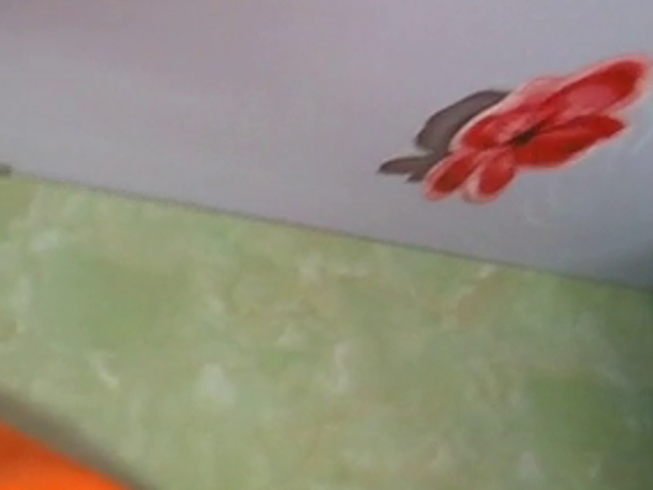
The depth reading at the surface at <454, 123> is 383 millimeters.
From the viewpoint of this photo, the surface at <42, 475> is 314 millimeters away.
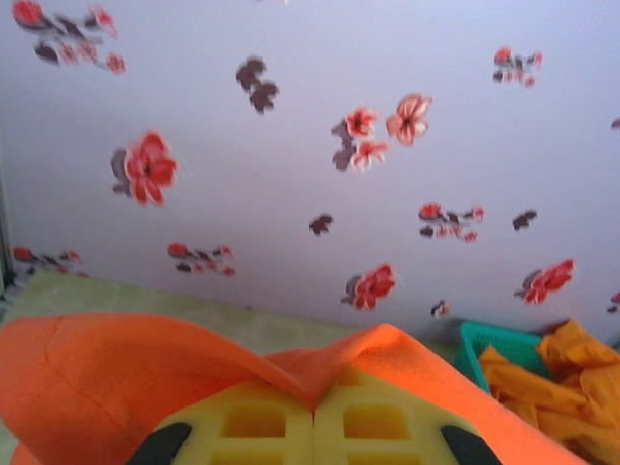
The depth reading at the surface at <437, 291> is 735 millimeters.
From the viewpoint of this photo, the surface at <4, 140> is 510 millimeters away.
